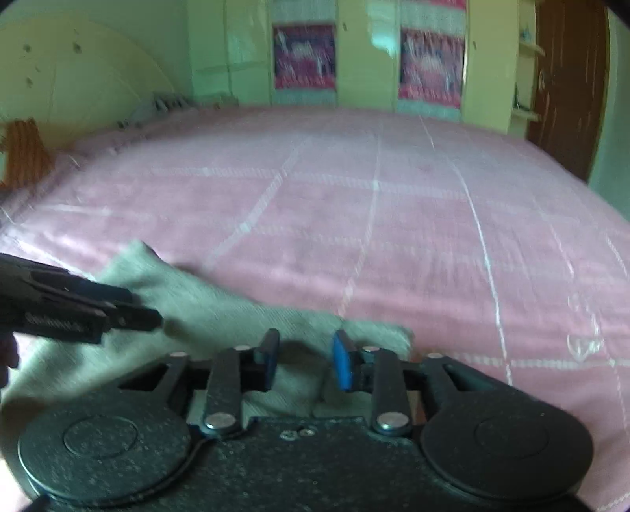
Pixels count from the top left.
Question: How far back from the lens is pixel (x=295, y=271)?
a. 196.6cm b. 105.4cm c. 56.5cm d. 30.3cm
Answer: d

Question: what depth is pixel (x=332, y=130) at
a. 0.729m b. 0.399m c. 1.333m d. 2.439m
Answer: a

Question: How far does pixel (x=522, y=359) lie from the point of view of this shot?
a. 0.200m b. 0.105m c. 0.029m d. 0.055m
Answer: a

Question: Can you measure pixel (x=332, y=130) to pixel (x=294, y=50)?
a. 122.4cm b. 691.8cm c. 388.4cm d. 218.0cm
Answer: a

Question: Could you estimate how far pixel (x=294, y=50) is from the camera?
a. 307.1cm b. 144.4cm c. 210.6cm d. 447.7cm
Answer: b

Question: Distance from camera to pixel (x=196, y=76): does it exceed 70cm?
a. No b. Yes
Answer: b

